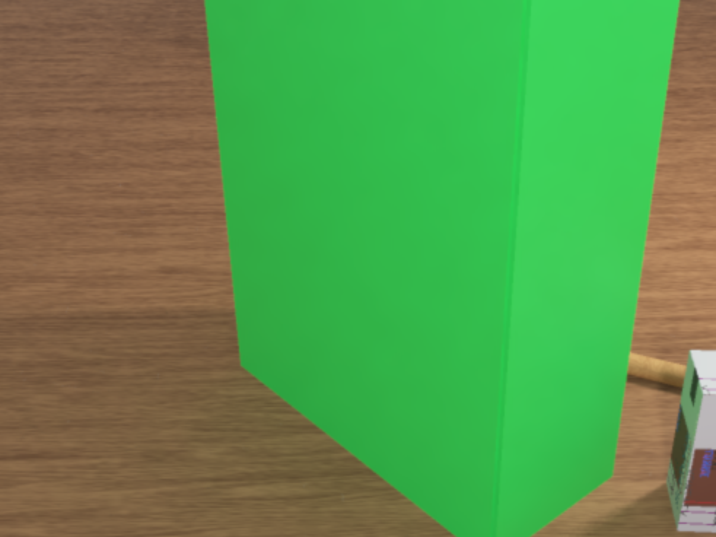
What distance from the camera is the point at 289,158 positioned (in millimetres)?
963

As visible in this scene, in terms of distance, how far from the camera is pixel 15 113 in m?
1.876

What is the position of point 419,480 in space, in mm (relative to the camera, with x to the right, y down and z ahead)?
(59, 204, 983)

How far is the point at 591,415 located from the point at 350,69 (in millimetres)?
390

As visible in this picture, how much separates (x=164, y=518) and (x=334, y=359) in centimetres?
22.3

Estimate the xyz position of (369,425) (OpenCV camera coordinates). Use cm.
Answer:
(1.2, 15.6, 102.0)

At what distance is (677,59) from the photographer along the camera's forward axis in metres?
2.070

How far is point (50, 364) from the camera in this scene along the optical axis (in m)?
1.219

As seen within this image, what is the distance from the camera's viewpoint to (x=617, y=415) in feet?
3.224

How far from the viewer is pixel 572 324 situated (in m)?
0.861

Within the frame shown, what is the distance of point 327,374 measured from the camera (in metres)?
1.051

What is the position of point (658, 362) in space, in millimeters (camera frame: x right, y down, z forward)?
(341, 107, 1148)

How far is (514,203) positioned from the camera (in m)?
0.747

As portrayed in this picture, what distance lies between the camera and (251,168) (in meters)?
1.025

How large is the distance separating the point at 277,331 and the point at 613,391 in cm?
36.2
